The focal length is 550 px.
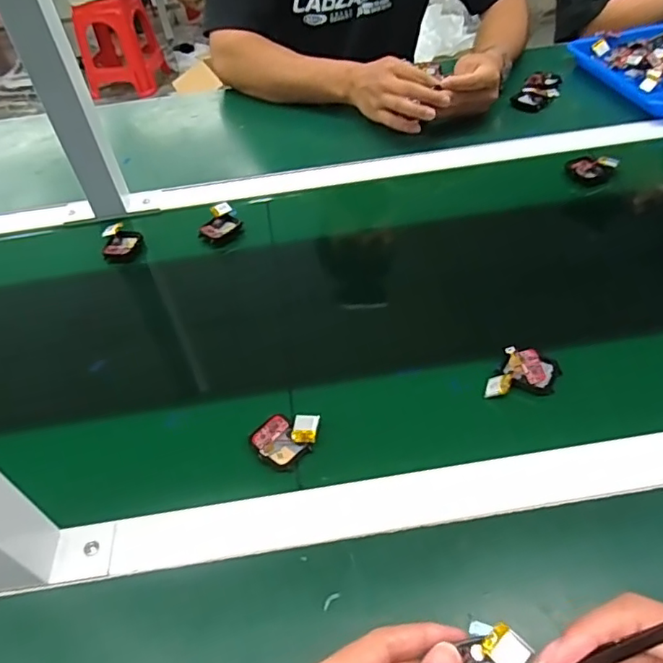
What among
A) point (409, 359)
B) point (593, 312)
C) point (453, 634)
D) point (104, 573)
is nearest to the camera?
point (453, 634)

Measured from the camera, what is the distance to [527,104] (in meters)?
0.763

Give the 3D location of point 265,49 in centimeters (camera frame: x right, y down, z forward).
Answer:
(-9.7, -41.2, 80.7)

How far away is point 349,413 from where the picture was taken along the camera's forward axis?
0.446 m

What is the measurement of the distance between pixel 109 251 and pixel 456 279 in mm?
1123

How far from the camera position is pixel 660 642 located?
24.6cm

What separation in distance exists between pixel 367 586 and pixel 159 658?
0.448 feet

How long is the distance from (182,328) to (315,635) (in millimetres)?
600

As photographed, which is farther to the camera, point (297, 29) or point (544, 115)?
point (297, 29)

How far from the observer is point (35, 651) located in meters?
0.353

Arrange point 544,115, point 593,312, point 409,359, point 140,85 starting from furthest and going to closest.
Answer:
1. point 140,85
2. point 593,312
3. point 409,359
4. point 544,115

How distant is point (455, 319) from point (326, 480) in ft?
4.072

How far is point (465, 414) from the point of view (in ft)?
1.498

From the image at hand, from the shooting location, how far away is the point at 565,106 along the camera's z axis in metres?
0.776

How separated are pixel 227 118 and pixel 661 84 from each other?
0.626m

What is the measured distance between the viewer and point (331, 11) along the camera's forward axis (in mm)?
916

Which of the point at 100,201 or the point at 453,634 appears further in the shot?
the point at 100,201

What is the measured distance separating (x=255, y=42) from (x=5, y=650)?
0.788m

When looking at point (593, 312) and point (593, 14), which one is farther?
point (593, 312)

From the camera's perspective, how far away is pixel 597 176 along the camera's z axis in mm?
648

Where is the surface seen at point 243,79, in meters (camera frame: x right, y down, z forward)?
(-0.135, -0.388, 0.852)

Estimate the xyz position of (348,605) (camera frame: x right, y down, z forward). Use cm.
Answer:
(1.1, 17.5, 35.3)

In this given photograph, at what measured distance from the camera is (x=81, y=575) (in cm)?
37.7
